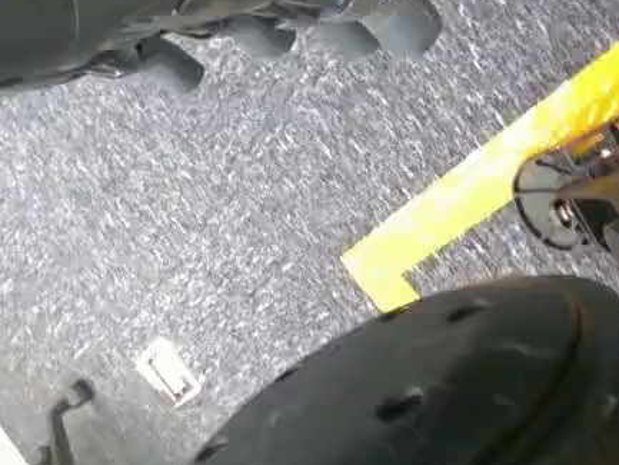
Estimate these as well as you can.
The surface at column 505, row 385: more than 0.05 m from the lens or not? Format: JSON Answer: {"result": true}
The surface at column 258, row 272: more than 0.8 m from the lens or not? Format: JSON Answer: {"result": false}
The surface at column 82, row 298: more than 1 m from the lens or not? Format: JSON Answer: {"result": false}
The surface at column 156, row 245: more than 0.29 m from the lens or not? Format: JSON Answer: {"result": true}
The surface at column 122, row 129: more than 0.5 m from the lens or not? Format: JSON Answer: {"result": true}
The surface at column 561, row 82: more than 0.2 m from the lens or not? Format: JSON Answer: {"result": true}
